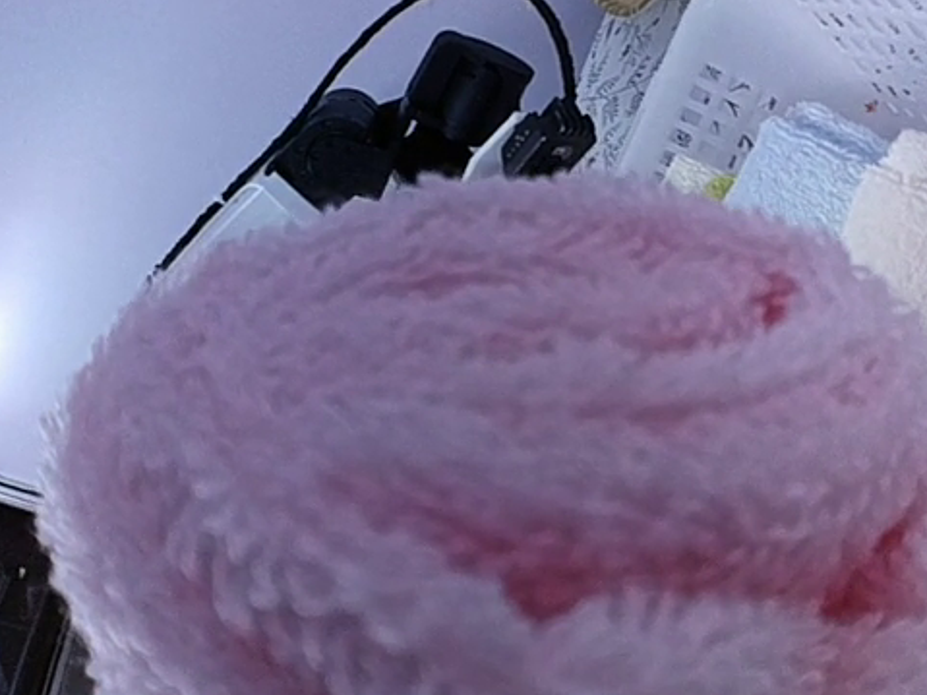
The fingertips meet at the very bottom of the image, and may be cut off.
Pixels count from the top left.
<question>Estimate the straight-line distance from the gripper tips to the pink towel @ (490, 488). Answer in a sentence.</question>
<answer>The pink towel @ (490, 488) lies roughly 2.4 inches from the fingertips.</answer>
